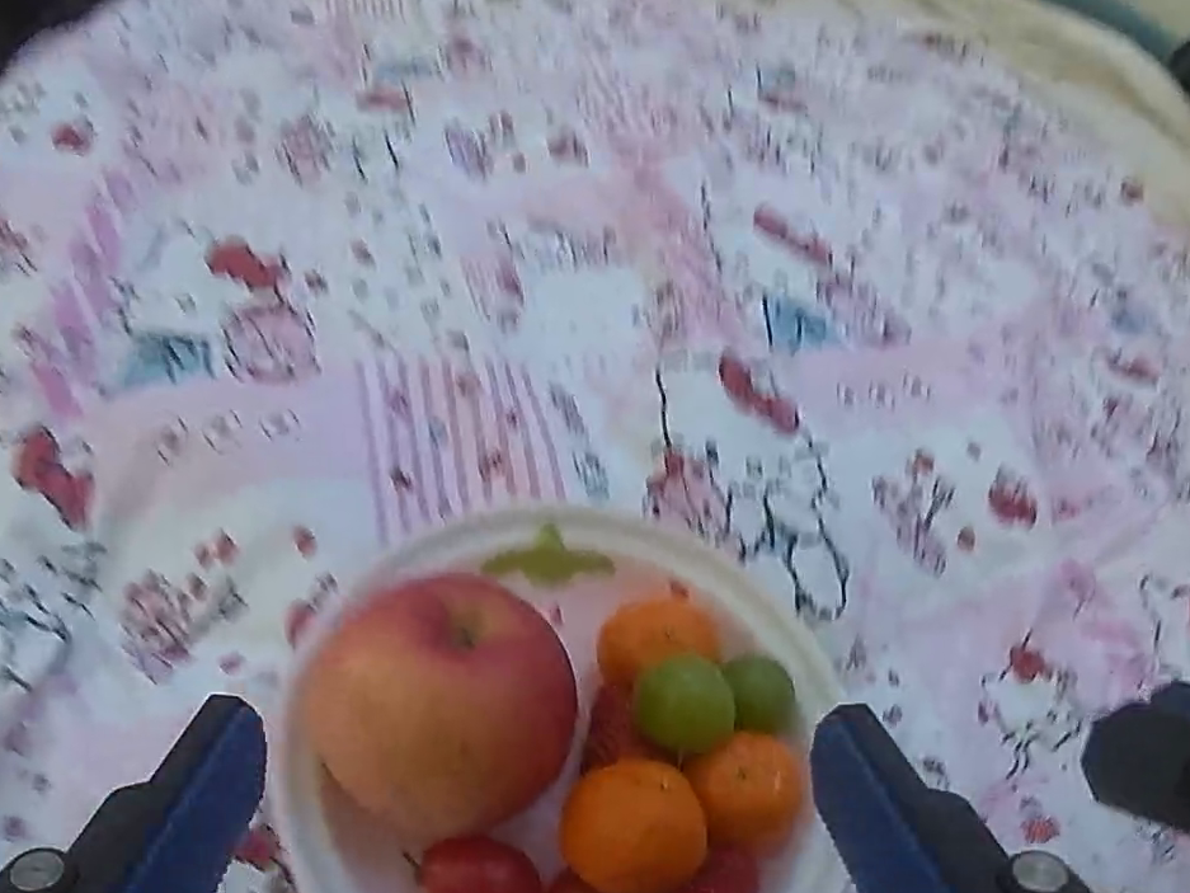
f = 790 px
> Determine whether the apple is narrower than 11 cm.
yes
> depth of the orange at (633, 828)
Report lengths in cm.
20.2 cm
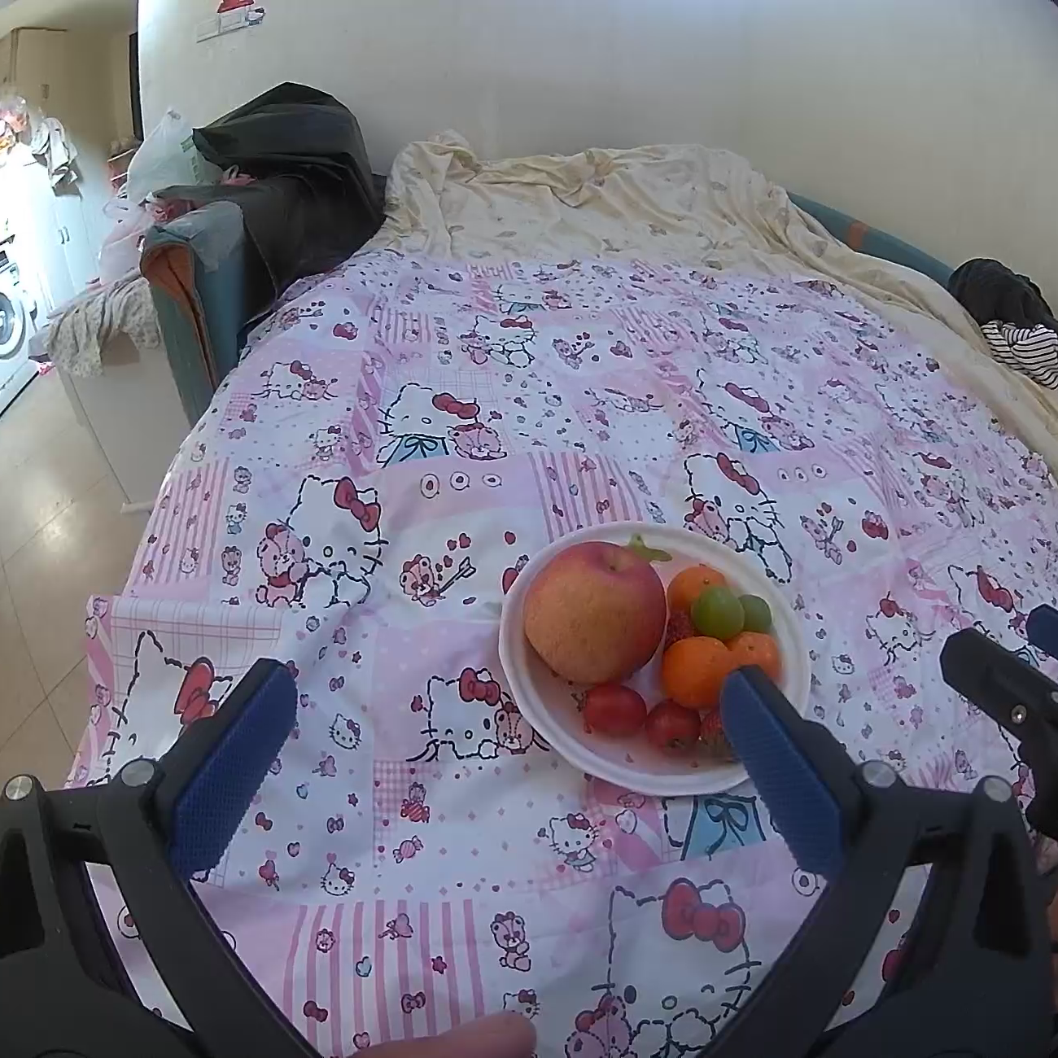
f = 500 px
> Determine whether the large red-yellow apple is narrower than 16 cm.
yes
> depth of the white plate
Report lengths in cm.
26.3 cm
